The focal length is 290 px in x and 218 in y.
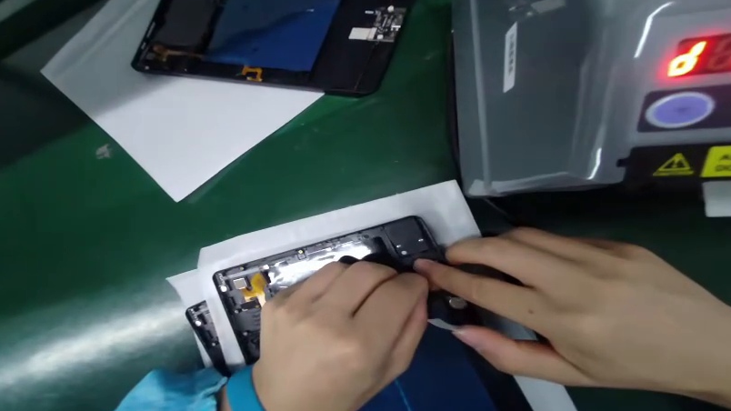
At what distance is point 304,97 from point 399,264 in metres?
0.184

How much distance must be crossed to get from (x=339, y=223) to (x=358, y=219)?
1.3 cm

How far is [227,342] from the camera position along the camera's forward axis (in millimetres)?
196

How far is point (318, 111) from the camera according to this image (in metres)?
0.231

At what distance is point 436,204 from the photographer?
0.200m

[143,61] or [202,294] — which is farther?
[143,61]

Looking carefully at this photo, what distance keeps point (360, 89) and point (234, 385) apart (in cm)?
27.7

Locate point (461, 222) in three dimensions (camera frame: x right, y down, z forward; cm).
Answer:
(6.0, 1.5, 20.0)

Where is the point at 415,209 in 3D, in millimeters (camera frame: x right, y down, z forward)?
(32, 4, 201)

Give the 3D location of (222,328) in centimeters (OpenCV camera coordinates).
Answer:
(-10.6, 12.0, 19.8)

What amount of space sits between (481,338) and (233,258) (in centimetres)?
16.6

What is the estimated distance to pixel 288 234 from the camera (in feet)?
0.658

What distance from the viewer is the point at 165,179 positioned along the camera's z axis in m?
0.227

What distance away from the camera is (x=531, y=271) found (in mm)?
147

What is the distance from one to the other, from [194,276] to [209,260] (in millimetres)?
22

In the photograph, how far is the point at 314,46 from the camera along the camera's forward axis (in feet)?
0.794

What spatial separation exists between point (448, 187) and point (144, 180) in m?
0.254

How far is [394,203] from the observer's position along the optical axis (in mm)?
201

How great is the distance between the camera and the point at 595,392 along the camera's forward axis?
182 mm
